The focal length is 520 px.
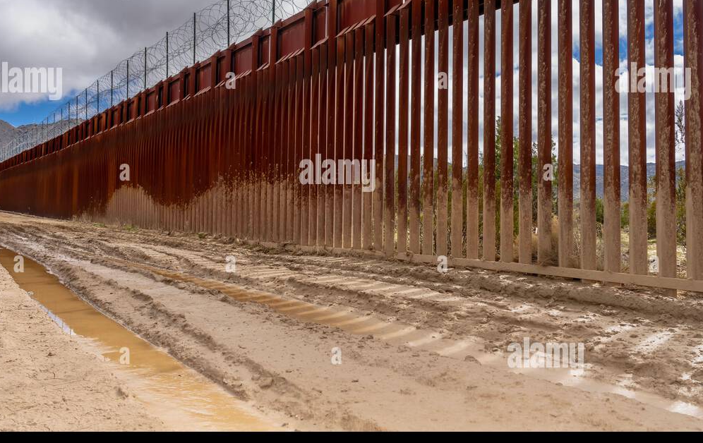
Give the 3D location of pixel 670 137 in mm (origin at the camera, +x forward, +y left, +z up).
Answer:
(5326, -3222, 850)

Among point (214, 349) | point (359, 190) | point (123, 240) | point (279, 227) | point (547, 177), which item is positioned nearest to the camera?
point (214, 349)

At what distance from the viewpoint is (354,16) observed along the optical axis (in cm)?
1019

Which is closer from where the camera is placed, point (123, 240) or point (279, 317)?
point (279, 317)

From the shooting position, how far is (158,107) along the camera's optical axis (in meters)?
19.7

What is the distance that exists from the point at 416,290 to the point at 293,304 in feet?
4.80

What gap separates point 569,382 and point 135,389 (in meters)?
2.71

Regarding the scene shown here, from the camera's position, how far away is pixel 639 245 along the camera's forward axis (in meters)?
5.43

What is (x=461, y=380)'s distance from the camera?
3.33m

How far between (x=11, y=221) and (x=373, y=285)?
23.3 meters

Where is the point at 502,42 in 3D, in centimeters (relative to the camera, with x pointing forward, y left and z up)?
(687, -200, 237)

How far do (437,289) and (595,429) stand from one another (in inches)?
137

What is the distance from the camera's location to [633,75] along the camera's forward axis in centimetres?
563

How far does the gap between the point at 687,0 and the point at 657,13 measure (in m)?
0.28

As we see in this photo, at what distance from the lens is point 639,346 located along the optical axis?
3882 millimetres

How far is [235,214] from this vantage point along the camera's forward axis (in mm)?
13624

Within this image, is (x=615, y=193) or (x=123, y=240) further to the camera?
(x=123, y=240)

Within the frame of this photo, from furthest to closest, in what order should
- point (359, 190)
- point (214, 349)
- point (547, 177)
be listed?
point (359, 190) > point (547, 177) > point (214, 349)

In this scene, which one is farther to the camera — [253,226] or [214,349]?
[253,226]

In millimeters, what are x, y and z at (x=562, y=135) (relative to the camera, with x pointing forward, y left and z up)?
(6070, -2449, 998)

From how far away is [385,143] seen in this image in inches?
348

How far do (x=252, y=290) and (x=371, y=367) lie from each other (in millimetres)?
3211

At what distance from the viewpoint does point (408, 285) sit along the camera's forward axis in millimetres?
6455
